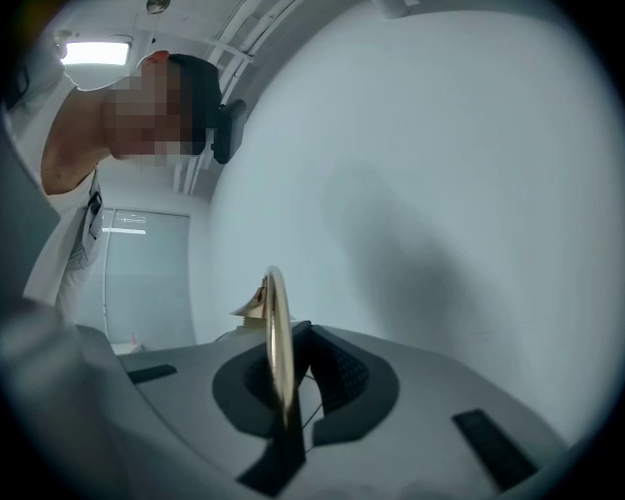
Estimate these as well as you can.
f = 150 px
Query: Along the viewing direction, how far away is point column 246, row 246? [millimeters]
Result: 883 millimeters
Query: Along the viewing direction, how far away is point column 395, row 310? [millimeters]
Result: 314 millimeters
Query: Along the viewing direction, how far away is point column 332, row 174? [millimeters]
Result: 452 millimeters
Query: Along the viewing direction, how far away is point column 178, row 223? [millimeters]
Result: 1733 millimeters
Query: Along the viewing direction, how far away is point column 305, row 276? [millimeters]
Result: 519 millimeters
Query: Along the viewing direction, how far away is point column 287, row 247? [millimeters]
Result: 595 millimeters
